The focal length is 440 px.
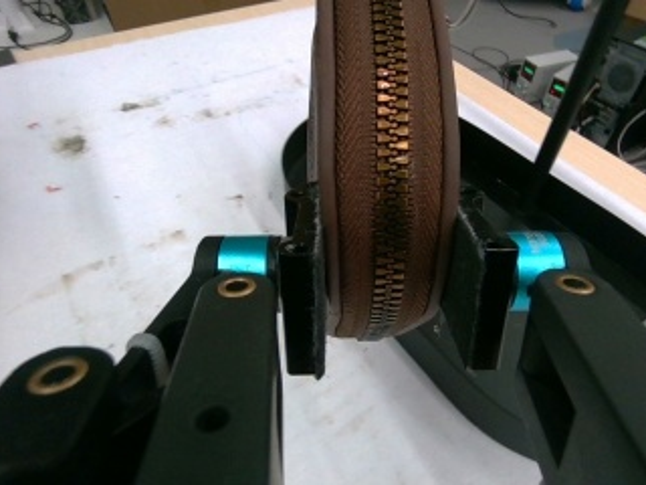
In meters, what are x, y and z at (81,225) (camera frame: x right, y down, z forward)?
(-0.163, -0.012, 0.304)

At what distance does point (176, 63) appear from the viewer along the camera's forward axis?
1.520 ft

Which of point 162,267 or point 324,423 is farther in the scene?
point 162,267

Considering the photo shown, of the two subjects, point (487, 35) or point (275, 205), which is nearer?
point (275, 205)

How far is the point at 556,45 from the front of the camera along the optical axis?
1963 millimetres

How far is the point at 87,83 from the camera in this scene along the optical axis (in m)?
0.434

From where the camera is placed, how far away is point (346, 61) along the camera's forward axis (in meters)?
0.091

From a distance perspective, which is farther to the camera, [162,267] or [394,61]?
[162,267]

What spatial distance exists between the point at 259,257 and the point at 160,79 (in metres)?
0.413

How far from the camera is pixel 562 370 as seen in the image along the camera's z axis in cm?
6.3

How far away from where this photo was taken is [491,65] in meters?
1.851

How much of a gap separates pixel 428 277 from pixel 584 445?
4.8 centimetres

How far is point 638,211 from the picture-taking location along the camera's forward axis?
12.96 inches

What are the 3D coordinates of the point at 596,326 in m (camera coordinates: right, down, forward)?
(0.040, 0.012, 0.063)

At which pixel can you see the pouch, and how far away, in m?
(382, 152), 0.090 m

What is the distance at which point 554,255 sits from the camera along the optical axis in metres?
0.085

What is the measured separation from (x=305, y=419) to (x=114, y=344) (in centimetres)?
11.3

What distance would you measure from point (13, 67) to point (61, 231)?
0.886 feet
